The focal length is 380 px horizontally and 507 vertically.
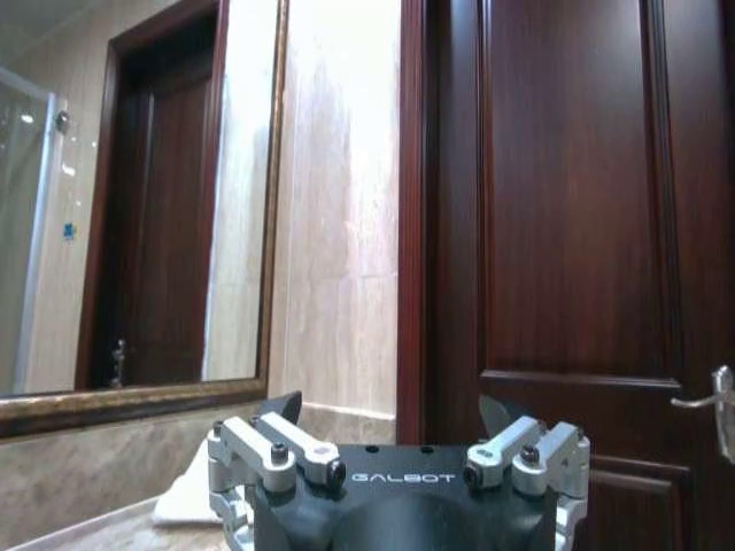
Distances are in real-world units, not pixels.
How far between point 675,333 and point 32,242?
2.423 metres

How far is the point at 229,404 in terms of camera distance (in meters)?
0.929

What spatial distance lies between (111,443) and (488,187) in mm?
970

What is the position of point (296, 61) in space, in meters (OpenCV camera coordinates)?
(-0.243, -0.552, 1.251)

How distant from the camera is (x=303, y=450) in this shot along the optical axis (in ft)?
0.424

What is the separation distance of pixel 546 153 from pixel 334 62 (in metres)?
0.671

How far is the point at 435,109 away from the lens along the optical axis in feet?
3.584

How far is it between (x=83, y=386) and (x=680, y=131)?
6.409 ft

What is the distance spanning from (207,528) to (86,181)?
5.137ft

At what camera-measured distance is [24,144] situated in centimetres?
181.2

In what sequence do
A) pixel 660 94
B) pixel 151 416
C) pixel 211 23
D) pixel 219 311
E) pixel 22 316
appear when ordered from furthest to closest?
pixel 22 316 → pixel 211 23 → pixel 219 311 → pixel 660 94 → pixel 151 416

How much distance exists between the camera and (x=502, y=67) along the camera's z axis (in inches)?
41.27

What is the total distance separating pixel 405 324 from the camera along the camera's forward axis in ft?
3.176

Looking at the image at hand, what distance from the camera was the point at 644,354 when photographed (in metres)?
0.829

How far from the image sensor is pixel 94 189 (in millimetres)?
1601

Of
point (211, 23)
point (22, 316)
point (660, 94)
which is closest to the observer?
point (660, 94)

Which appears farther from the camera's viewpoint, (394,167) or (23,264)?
(23,264)

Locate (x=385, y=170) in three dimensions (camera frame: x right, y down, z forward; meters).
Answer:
(0.046, -0.236, 1.069)

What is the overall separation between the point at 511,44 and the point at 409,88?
30.7 cm

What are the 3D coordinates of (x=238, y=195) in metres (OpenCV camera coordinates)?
(-0.456, -0.221, 1.301)

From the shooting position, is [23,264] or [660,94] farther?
[23,264]

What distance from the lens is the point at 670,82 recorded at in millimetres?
862

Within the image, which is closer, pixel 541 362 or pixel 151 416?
pixel 151 416
